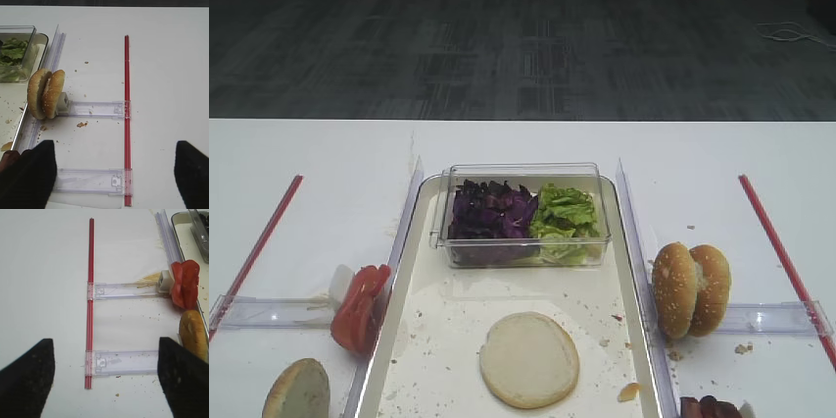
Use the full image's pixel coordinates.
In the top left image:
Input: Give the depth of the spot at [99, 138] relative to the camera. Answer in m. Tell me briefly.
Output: The distance between the lens and the spot at [99, 138] is 0.378 m.
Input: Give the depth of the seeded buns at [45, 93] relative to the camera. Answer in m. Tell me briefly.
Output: The distance between the lens and the seeded buns at [45, 93] is 0.348 m.
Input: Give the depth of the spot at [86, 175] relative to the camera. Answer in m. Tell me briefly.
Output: The distance between the lens and the spot at [86, 175] is 0.342 m.
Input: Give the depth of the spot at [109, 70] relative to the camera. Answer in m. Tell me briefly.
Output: The distance between the lens and the spot at [109, 70] is 0.474 m.
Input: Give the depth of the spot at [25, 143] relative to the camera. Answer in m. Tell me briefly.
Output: The distance between the lens and the spot at [25, 143] is 0.379 m.
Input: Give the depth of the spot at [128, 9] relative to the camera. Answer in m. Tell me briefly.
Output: The distance between the lens and the spot at [128, 9] is 0.617 m.
